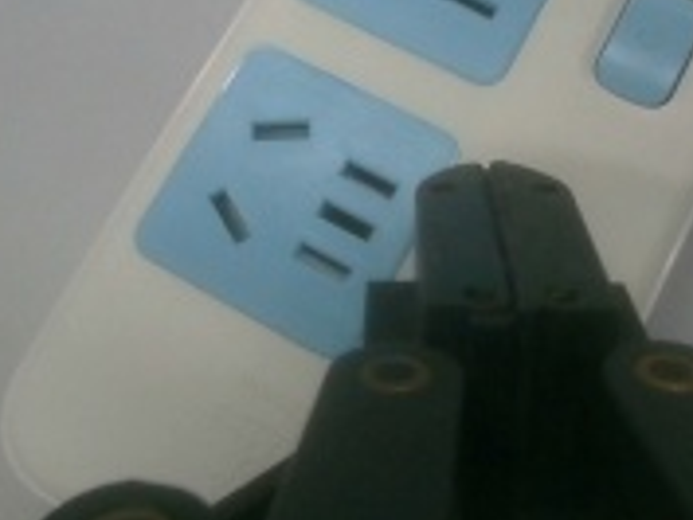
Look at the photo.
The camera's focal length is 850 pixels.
**Compute the depth of pixel 381,56 in camera coordinates. Give it in inches.**
4.6 inches

**Depth-wise, which is further back, pixel 37,64 or the blue rocker switch?**
Pixel 37,64

**How much distance separates the camera from pixel 620,392 in inches?**
2.7 inches

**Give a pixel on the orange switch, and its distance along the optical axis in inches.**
Not in the image

